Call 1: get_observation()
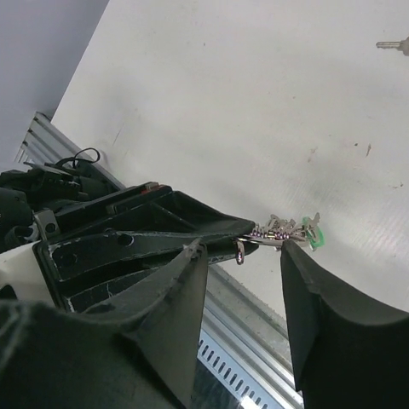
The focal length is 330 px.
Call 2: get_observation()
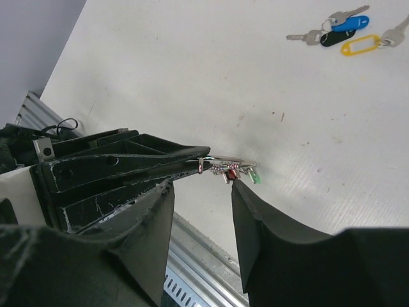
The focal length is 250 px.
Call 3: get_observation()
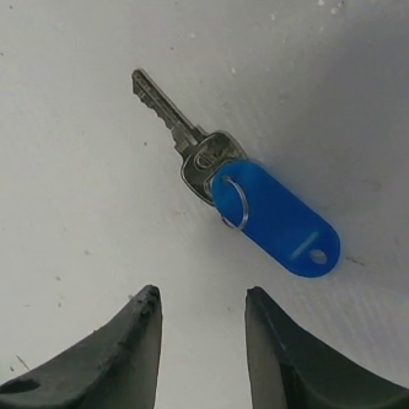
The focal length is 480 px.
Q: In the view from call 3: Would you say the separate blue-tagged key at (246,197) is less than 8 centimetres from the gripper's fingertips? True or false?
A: true
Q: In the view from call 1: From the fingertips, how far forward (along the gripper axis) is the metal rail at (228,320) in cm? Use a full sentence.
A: Measured along the approach axis, the fingertips are short of the metal rail at (228,320) by 8.8 centimetres.
